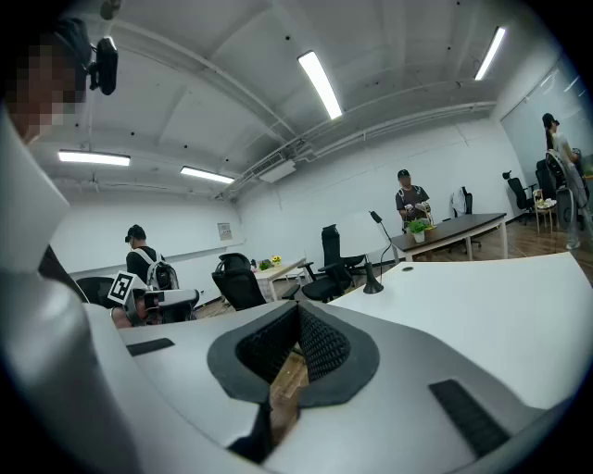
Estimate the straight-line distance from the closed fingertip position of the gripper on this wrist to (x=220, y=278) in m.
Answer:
1.110

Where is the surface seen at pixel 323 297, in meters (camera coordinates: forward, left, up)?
(1.478, -0.288, -0.715)

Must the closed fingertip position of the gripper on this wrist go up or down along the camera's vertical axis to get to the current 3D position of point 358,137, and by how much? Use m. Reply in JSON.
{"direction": "up", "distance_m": 2.073}

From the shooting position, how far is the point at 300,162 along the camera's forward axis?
3591 millimetres

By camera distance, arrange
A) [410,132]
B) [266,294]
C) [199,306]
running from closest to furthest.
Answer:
[266,294]
[410,132]
[199,306]

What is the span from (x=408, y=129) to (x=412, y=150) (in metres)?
0.539

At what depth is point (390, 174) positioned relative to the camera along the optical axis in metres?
2.625

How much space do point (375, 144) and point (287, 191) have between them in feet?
8.313

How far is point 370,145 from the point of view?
2729mm

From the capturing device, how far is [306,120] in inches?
105.92

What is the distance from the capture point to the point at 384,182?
2707mm

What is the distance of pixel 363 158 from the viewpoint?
9.344 ft

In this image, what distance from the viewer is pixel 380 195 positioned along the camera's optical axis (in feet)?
9.157

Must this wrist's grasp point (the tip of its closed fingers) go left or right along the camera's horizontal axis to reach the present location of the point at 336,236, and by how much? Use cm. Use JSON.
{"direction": "right", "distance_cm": 52.0}

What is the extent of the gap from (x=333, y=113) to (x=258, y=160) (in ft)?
7.753

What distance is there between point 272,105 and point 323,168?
185.0 centimetres

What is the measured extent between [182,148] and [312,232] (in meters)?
3.571

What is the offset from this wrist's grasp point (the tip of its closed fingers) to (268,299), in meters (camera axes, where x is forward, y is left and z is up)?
(1.489, 0.356, -0.746)

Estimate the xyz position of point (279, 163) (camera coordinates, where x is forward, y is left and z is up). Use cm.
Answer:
(312.0, 44.6, 168.5)

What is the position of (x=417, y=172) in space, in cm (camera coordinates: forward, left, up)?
(232.8, -255.8, 131.8)

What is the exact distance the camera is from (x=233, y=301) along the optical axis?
1.097 m

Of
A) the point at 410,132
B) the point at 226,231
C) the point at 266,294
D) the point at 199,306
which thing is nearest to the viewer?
the point at 266,294

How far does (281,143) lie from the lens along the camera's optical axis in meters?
2.970

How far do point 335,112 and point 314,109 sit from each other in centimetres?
102.3

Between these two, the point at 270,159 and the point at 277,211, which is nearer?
the point at 270,159

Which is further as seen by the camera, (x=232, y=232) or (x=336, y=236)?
(x=232, y=232)
